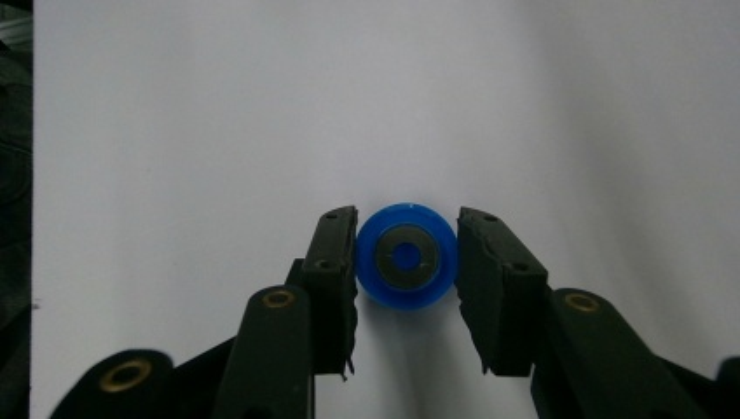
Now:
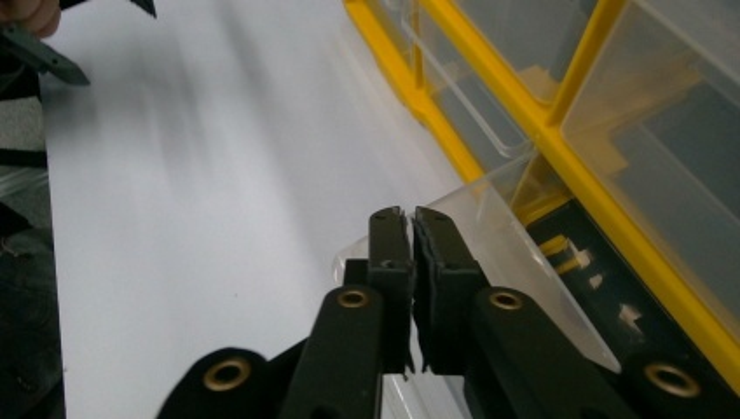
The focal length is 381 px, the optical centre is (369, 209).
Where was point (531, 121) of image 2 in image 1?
out of view
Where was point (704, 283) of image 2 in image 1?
out of view
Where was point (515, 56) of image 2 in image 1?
out of view
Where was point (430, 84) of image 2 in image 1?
out of view
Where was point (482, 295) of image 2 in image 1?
on the gripper
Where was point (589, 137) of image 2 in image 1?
out of view
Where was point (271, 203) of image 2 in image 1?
[490, 62]
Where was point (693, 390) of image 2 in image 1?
on the gripper
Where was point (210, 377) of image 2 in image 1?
on the gripper
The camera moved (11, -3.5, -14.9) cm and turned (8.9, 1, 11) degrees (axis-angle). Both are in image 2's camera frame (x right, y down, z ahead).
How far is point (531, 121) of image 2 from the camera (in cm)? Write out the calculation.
Same point in image 1: out of view, so can't triangulate
Depth: about 16.2 cm
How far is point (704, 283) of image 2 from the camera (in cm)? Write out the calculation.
Same point in image 1: out of view, so can't triangulate
Depth: about 11.7 cm
